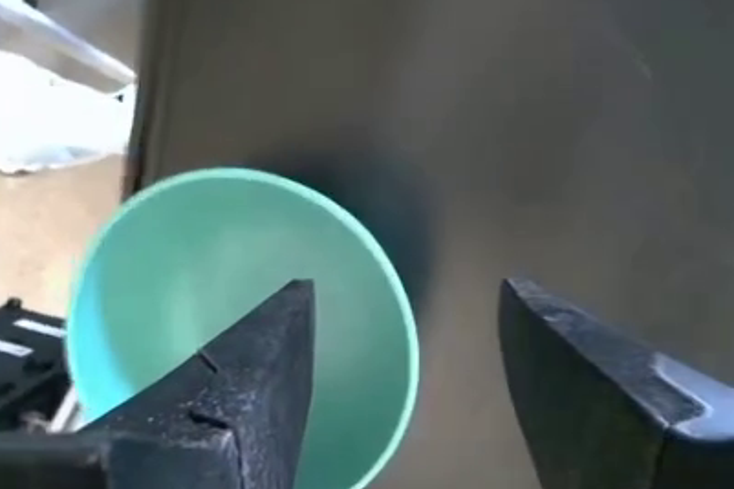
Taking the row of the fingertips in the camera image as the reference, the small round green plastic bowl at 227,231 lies above it.
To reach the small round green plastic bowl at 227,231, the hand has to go left.
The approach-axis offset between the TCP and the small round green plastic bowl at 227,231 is 159 mm.
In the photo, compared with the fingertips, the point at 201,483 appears lower.
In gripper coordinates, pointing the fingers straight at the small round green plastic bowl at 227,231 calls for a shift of 75 mm to the left and 50 mm down.
